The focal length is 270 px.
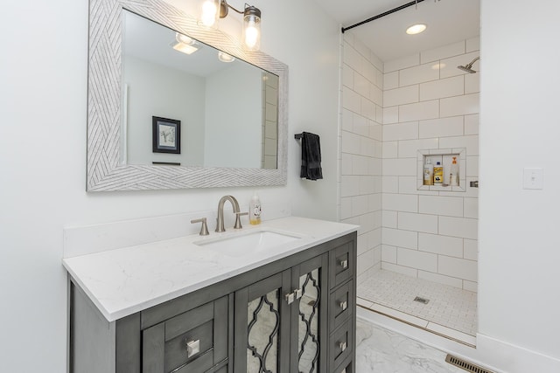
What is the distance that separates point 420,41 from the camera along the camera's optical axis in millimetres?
2600

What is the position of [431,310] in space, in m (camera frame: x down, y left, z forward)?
(1.00, -1.22, 2.19)

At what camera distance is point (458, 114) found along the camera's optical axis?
262cm

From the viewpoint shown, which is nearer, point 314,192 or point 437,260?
point 314,192

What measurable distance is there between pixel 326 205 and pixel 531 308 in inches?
52.2

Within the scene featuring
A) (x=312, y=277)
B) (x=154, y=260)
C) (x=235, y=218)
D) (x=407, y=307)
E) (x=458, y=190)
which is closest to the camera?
(x=154, y=260)

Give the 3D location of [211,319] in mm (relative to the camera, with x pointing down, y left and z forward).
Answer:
(372, 192, 761)

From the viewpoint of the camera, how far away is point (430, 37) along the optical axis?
2.53 meters

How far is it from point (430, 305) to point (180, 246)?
2.19 metres

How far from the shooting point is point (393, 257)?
120 inches

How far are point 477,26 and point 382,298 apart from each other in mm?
2486

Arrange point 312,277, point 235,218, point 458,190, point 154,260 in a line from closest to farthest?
point 154,260 < point 312,277 < point 235,218 < point 458,190

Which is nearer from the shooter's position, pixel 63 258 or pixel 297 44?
pixel 63 258

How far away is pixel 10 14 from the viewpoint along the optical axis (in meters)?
0.81

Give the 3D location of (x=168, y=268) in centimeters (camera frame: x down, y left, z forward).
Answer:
(25, 34, 83)

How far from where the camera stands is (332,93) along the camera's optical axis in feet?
7.33

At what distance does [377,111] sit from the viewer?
2.97 meters

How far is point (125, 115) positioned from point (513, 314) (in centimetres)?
223

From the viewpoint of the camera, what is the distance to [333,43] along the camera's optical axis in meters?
2.26

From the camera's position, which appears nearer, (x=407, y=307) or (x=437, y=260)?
(x=407, y=307)

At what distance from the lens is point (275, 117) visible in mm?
1693

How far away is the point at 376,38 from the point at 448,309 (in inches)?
97.1

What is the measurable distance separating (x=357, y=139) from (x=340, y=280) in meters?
1.62
